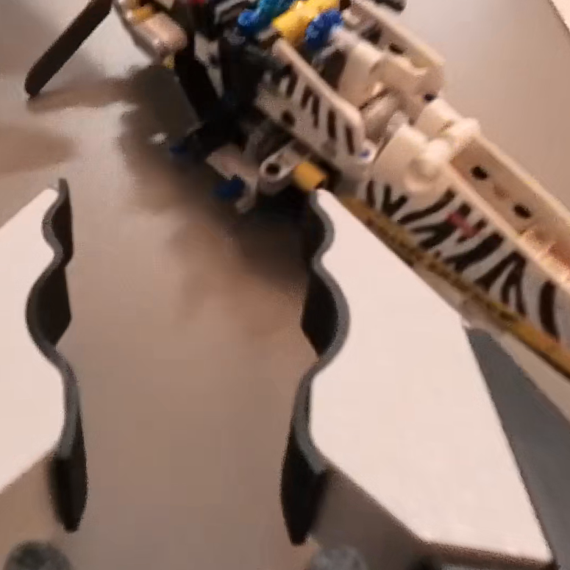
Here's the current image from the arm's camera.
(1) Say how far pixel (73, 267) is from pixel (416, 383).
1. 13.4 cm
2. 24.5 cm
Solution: 1
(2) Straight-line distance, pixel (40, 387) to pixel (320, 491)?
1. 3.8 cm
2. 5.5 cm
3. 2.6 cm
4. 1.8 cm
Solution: 1
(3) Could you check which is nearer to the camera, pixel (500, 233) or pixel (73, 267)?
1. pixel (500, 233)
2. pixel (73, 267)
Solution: 1
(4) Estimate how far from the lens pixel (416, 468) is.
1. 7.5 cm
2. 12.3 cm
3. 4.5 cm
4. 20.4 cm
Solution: 1
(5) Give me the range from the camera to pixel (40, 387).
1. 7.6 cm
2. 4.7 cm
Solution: 1
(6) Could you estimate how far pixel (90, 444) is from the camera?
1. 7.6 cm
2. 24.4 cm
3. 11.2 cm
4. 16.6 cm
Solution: 4
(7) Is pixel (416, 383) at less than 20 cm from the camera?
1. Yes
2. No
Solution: 1
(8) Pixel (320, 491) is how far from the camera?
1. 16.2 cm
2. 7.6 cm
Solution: 2
